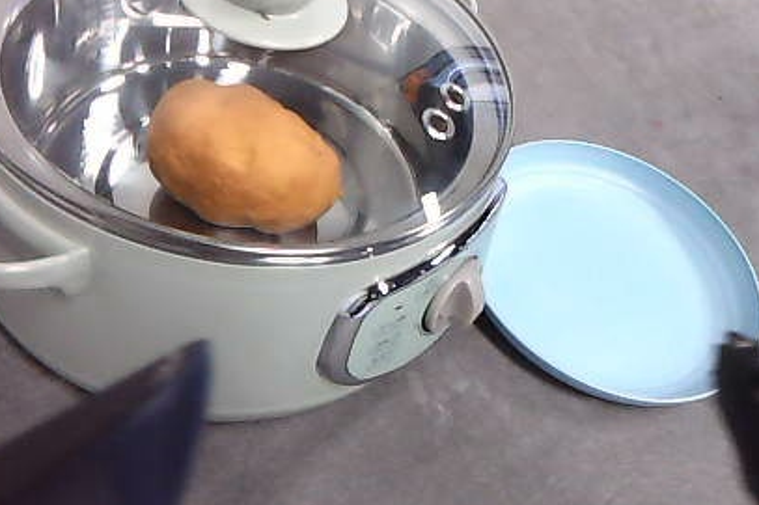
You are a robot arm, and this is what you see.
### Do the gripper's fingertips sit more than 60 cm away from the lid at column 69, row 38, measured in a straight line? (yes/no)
No.

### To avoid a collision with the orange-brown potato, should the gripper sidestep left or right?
Right.

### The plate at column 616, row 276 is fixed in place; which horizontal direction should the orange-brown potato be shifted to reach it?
Right.

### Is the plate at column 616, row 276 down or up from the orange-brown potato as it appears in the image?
Down.

